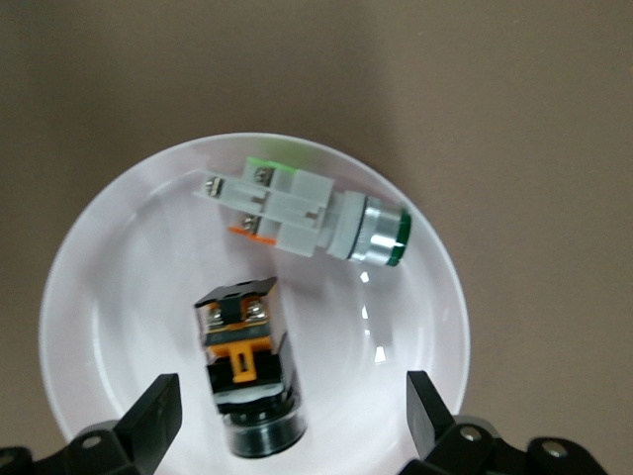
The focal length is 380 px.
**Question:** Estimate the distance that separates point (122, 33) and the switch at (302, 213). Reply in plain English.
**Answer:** The vector from point (122, 33) to the switch at (302, 213) has a length of 0.120 m.

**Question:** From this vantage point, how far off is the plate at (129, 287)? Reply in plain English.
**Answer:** The distance between the lens and the plate at (129, 287) is 0.179 m.

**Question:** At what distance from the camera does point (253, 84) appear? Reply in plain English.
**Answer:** The picture puts point (253, 84) at a depth of 0.171 m.

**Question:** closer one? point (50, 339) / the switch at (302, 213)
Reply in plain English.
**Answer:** Looking at point (50, 339) and the switch at (302, 213), the camera sits closer to the switch at (302, 213).

